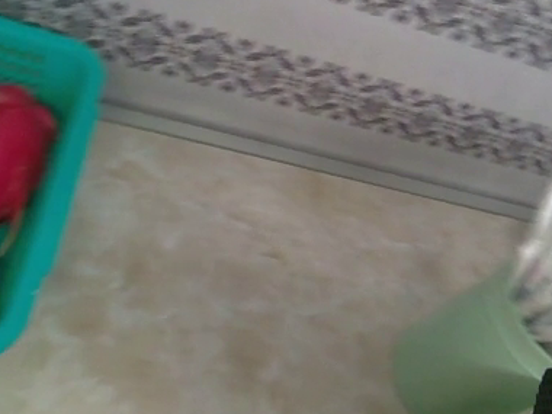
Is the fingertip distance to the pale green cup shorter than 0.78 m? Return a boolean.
true
